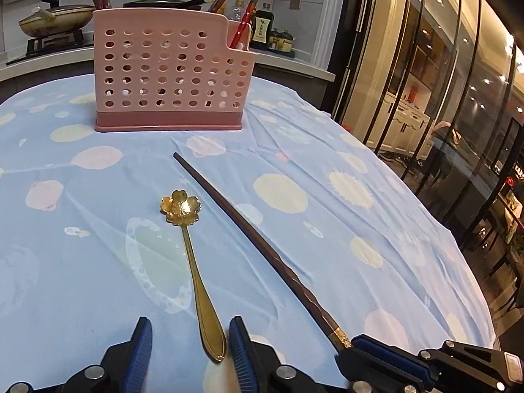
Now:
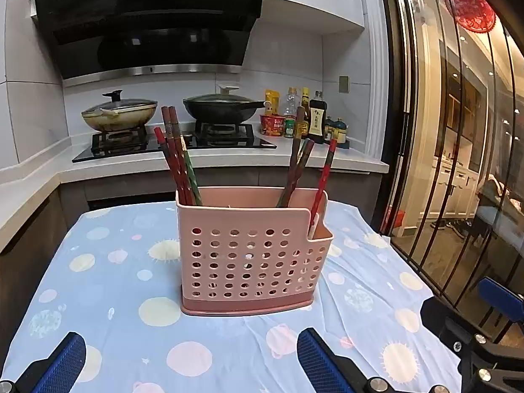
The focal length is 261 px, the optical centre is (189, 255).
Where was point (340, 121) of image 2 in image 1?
[286, 33]
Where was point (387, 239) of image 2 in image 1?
[327, 114]
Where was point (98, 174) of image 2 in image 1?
[30, 68]
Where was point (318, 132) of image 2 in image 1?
[262, 39]
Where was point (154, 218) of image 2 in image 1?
[81, 83]
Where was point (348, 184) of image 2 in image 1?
[290, 85]
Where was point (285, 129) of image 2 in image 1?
hidden
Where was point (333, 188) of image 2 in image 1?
hidden
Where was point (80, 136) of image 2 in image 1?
[16, 50]
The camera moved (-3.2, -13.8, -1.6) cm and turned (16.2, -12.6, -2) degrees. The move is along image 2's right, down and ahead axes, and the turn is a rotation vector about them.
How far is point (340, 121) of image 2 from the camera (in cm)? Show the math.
In image 1: (286, 33)
Lens distortion: too large to triangulate
Depth ≈ 100.0 cm
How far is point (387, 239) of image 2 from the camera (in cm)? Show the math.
In image 1: (327, 114)
Lens distortion: too large to triangulate
Depth ≈ 47.6 cm
